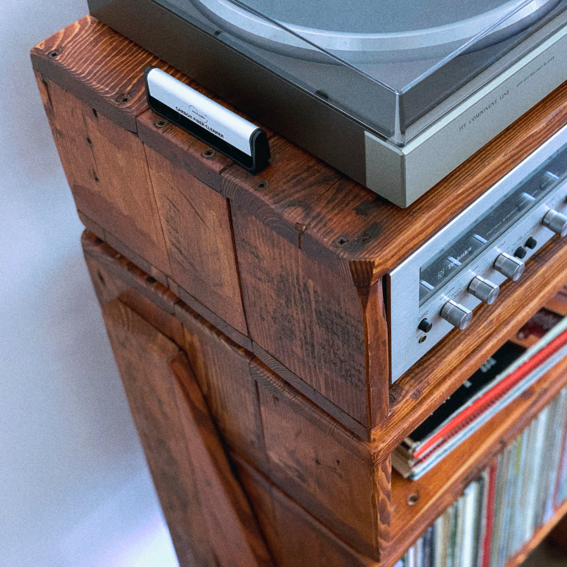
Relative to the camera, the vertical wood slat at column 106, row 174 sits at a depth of 46.5 inches.
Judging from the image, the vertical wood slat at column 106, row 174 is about 8.0 inches long.
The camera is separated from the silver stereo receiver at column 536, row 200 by 46.7 inches.
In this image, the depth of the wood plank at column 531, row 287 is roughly 48.9 inches.
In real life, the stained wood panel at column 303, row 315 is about 8.2 inches long.
